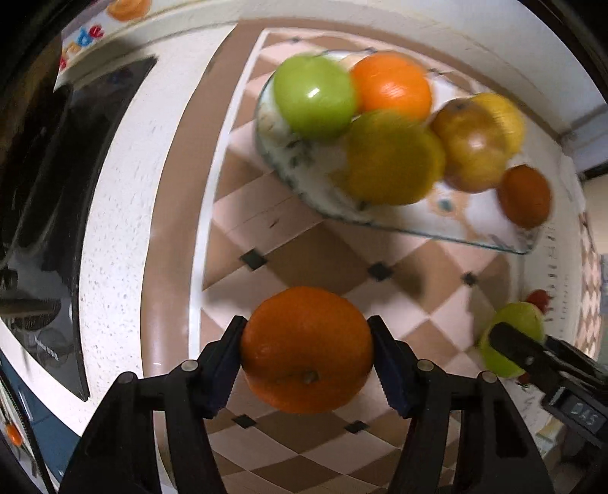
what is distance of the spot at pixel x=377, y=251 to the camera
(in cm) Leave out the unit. 15.2
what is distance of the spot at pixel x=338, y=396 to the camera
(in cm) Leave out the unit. 8.0
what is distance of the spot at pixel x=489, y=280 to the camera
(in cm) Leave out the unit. 15.4
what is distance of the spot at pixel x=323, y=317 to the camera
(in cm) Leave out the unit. 8.4
